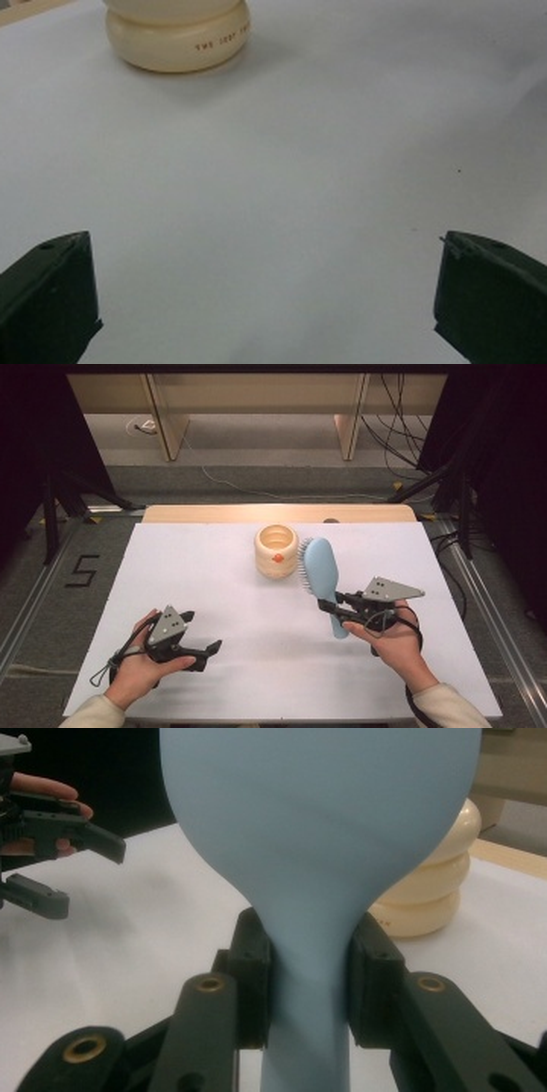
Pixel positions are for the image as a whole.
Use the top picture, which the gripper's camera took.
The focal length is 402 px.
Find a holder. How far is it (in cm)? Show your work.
Location: (176, 36)
Endpoints: (109, 36), (246, 36)
Apparent size = 246 - 109 = 137 px
True size: about 9.1 cm
Distance = focal length * true size / apparent size = 402 * 9.1 / 137 = 26.7 cm
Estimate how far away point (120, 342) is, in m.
0.147
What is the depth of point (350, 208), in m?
0.191
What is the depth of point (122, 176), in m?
0.207
